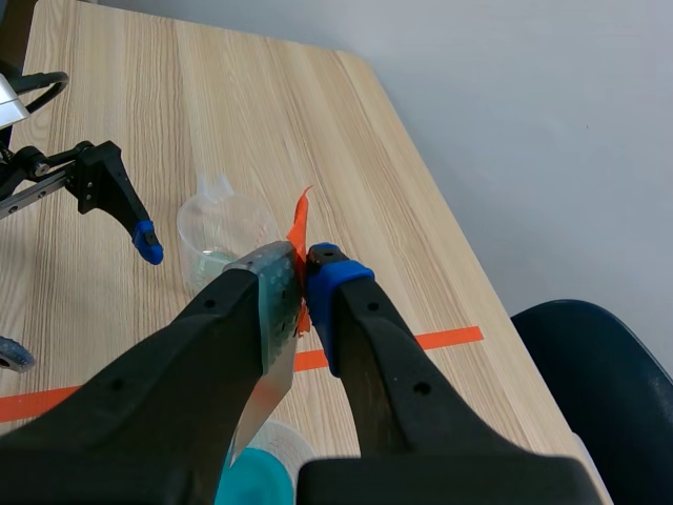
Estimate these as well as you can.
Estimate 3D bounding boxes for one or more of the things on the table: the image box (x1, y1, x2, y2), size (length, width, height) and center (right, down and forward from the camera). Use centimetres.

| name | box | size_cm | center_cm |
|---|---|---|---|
| clear plastic cup | [178, 175, 280, 294] | [16.2, 9.6, 8.7] | [-15.1, -4.1, 45.3] |

